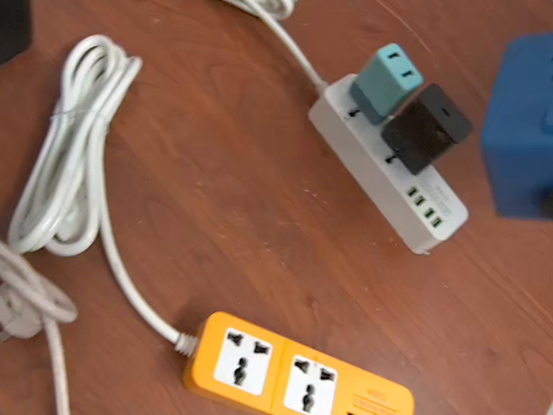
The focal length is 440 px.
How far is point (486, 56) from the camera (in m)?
0.504
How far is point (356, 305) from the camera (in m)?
0.359
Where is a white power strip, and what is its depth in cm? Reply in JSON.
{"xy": [424, 209], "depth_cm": 37.0}
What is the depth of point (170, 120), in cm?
36.7
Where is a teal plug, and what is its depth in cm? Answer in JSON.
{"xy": [388, 77], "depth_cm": 35.1}
